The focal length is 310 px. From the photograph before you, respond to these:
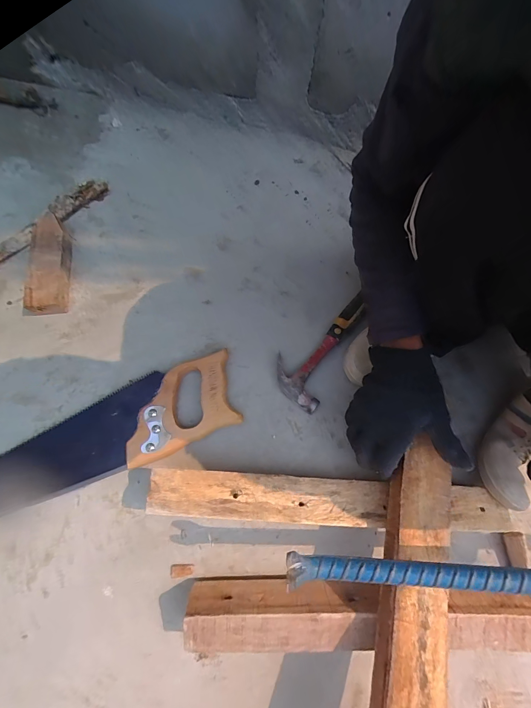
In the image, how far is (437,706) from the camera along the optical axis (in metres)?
0.285

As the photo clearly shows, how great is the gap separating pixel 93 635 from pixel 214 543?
175 mm

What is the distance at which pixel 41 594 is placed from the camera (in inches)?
15.71

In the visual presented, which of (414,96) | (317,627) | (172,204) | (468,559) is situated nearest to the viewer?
(414,96)

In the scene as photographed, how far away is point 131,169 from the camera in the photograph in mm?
634

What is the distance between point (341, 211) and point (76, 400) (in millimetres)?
597

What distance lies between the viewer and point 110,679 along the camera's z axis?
1.207ft

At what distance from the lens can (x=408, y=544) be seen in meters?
0.341

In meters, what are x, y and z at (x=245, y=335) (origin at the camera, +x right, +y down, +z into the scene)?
(-0.034, -0.032, 0.532)

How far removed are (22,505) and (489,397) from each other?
0.701 m

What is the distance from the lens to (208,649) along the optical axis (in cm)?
34.1

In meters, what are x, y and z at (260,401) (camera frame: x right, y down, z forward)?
(-0.008, 0.076, 0.492)

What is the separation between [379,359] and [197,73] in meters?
0.645

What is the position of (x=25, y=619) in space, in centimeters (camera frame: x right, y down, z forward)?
(-30.2, 33.4, 39.0)

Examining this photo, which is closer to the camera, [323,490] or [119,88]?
[323,490]

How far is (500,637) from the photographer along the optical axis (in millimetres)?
346

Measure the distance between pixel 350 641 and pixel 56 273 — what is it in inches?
26.02

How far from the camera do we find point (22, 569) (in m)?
0.409

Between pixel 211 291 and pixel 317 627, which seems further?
pixel 211 291

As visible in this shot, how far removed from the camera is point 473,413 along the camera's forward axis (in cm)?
48.7

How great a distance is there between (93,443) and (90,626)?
22.1cm

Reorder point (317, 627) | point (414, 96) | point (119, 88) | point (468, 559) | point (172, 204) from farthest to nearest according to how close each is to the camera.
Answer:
point (119, 88) → point (172, 204) → point (468, 559) → point (317, 627) → point (414, 96)

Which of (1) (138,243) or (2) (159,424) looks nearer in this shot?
(2) (159,424)
